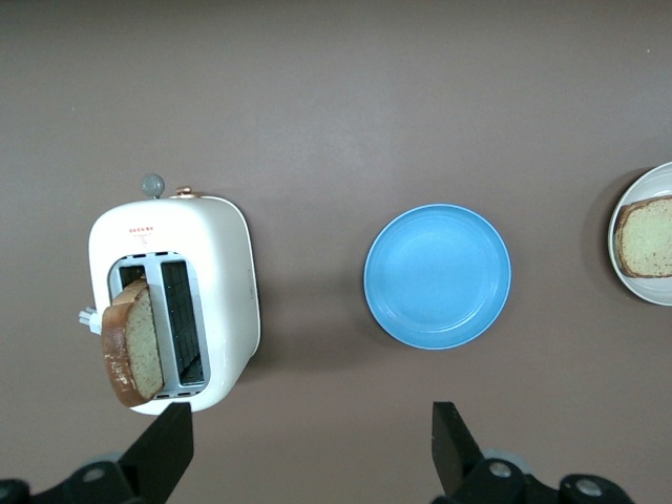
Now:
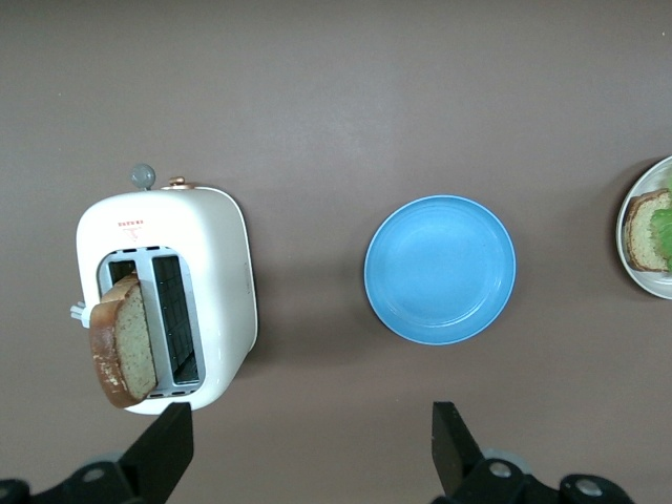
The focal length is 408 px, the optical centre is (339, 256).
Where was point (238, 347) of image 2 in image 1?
[242, 351]
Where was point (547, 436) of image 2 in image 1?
[545, 440]
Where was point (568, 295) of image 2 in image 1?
[563, 301]
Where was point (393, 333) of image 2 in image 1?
[392, 338]
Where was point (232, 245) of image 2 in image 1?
[237, 251]
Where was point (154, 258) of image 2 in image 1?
[163, 263]
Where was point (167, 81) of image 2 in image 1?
[175, 96]
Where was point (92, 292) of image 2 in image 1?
[103, 295]
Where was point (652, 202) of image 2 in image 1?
[641, 210]
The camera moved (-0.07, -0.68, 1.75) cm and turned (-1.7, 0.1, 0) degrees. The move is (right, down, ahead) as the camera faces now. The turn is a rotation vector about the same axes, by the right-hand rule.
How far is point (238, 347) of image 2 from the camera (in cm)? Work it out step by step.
Match in image 1: (242, 351)
Lens distortion: small
With the camera's turn undone = (242, 351) rotated by (1.7, -0.1, 0) degrees = (242, 338)
Shift in y = 338 - 347 = -9 px, too small to triangulate
Depth by eye ~ 44.5 cm
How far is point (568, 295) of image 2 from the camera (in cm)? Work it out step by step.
Match in image 1: (563, 301)
Lens distortion: small
With the camera's turn undone = (563, 301) rotated by (1.7, -0.1, 0) degrees = (561, 289)
Shift in x = 561 - 568 = -7 px, too small to triangulate
Depth by eye ~ 56.2 cm
